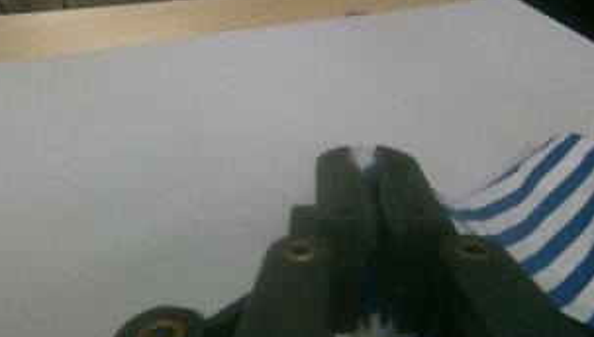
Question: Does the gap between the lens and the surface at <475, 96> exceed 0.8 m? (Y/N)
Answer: N

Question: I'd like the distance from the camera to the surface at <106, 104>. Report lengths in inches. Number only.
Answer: 10.2

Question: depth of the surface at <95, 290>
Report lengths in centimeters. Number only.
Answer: 17.9

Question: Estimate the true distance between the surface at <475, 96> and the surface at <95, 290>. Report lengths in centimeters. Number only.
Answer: 30.9

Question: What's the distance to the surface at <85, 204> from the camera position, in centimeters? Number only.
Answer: 20.8

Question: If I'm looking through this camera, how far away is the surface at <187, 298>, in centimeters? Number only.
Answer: 18.4

